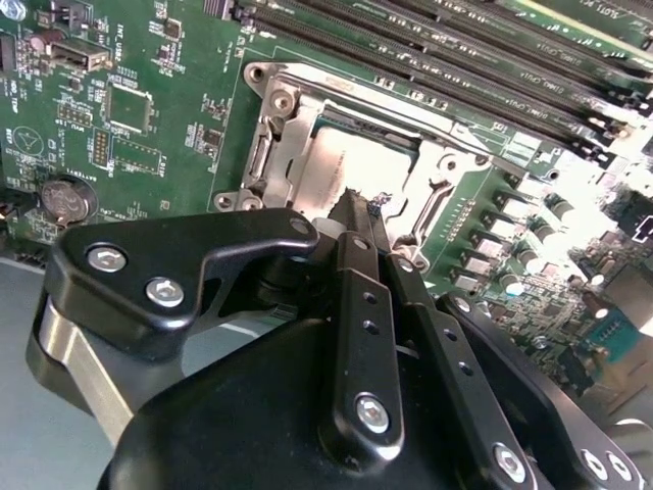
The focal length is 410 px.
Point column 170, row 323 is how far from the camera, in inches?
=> It's roughly 2.7 inches from the lens.
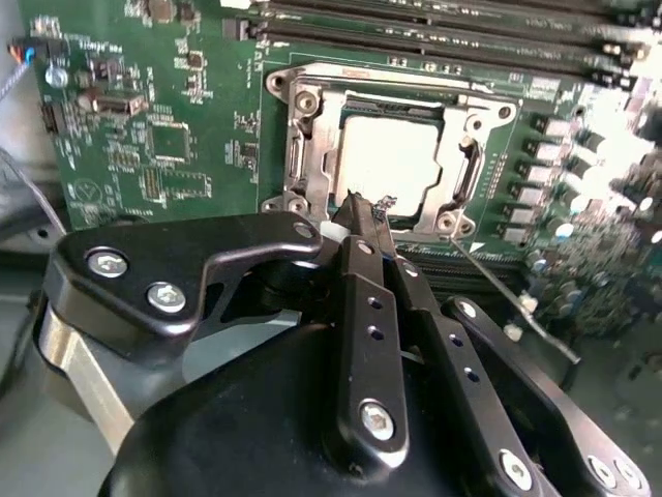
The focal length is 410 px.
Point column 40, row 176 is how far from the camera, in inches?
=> It's roughly 7.9 inches from the lens.
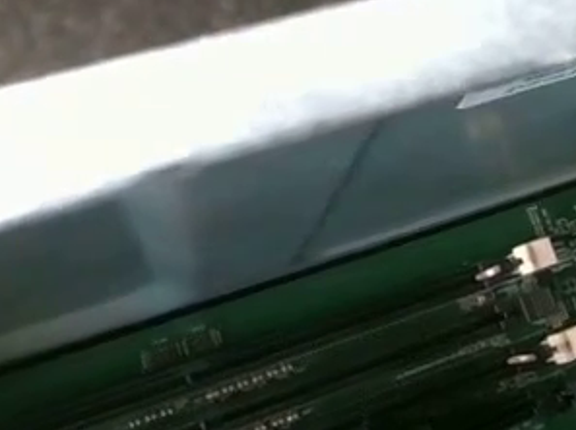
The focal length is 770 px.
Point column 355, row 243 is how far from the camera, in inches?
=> It's roughly 6.9 inches from the lens.
